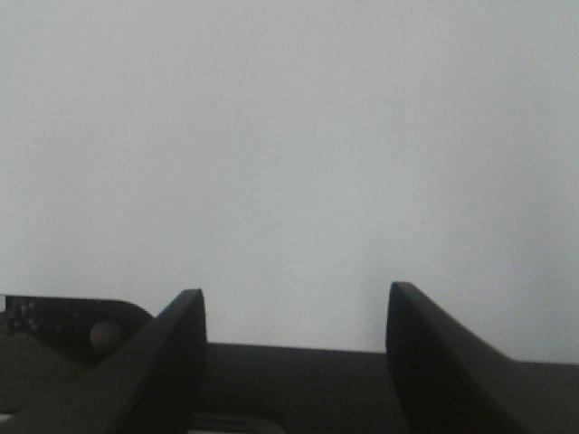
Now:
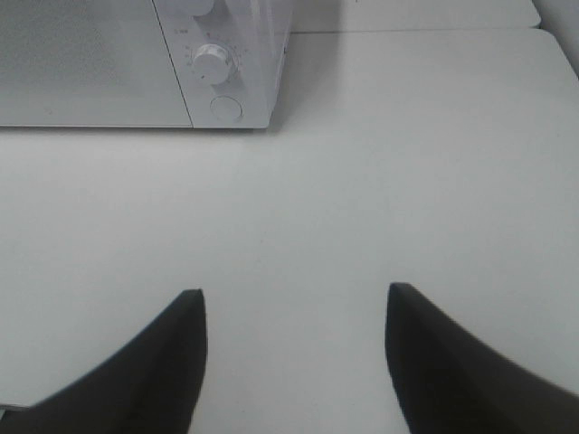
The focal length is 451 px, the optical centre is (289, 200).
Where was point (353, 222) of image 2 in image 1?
[356, 58]
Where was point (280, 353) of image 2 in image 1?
[273, 226]
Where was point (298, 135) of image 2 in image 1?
out of view
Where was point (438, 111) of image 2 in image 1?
out of view
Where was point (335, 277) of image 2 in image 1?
[334, 132]
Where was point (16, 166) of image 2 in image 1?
out of view
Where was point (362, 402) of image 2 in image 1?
[366, 275]
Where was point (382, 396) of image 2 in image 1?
[388, 268]
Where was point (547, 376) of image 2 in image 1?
[578, 238]
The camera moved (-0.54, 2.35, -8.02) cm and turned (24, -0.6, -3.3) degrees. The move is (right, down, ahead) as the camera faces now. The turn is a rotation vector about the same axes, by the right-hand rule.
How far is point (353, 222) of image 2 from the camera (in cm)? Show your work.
In image 1: (356, 58)
Lens distortion: small
With the camera's turn undone = (356, 58) rotated by (-24, 0.6, 3.3) degrees = (361, 255)
Parallax in y = 255 - 222 = 33 px
Pixels from centre = 255 - 200 = 55 px
Depth = (focal length * move down - pixels from centre * move ahead) / parallax = (451 * 2.35 - 55 * (-8.02)) / 33 = (1059.85 - (-441.1)) / 33 = 1500.95 / 33 = 45.5 cm
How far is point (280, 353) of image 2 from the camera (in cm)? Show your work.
In image 1: (273, 226)
Lens distortion: small
With the camera's turn undone = (273, 226) rotated by (-24, 0.6, 3.3) degrees = (269, 432)
Parallax in y = 432 - 353 = 79 px
Pixels from centre = 432 - 200 = 232 px
Depth = (focal length * move down - pixels from centre * move ahead) / parallax = (451 * 2.35 - 232 * (-8.02)) / 79 = (1059.85 - (-1860.64)) / 79 = 2920.49 / 79 = 37.0 cm
